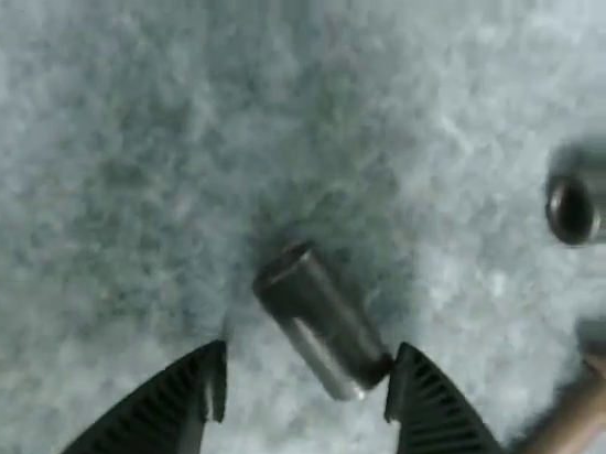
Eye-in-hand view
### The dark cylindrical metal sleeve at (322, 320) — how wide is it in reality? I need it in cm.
1.8 cm.

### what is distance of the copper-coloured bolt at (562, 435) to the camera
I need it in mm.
133 mm.

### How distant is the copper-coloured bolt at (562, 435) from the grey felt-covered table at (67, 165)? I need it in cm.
14.5 cm.

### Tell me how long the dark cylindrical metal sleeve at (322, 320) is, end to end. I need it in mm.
39 mm.

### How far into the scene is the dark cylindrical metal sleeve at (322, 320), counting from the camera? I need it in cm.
11.4 cm.

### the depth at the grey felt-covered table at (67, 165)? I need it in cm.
11.8 cm.

